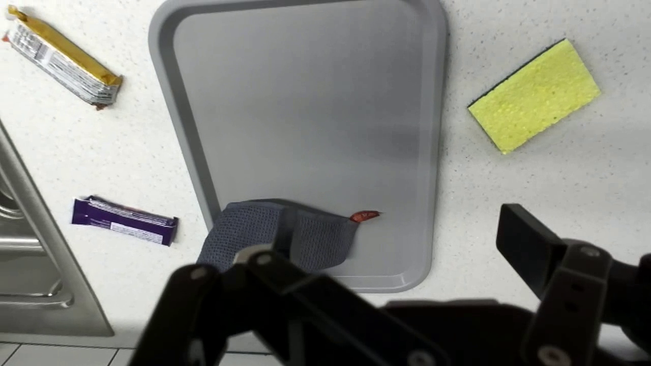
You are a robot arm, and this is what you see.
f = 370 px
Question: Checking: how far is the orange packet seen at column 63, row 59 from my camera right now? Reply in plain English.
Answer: Roughly 393 mm from the viewpoint.

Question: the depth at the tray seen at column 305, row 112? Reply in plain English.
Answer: Its depth is about 427 mm.

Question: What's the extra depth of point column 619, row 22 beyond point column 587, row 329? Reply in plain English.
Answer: By about 283 mm.

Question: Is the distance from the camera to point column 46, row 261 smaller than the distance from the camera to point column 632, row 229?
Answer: No

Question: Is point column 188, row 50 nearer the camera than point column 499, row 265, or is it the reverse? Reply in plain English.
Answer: Point column 188, row 50 is closer to the camera.

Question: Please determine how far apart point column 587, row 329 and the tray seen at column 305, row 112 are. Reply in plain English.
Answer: I get 377 mm.

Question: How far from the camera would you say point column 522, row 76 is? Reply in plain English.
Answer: Maybe 375 mm.

